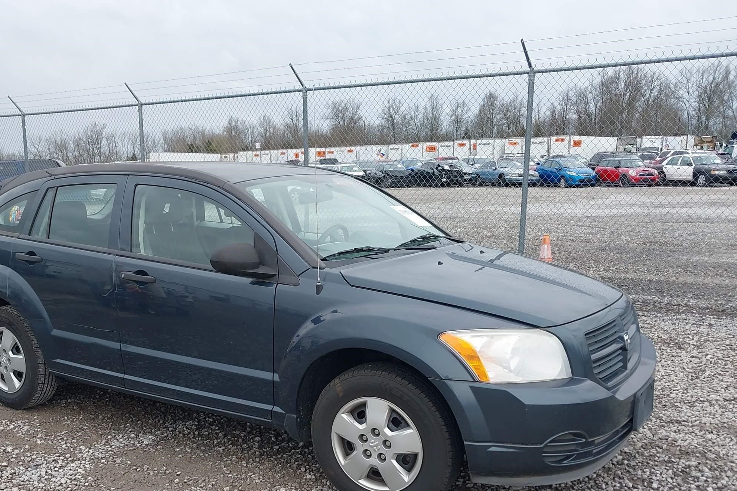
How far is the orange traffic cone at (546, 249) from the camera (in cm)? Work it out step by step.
Edge pixels: (546, 233), (546, 260)
Actual size ≈ 34.6 cm
Apparent size = 260 - 233 = 27 px
Focal length ≈ 700 px
Distance = focal length · actual size / apparent size = 700 · 34.6 / 27 = 897.0 cm
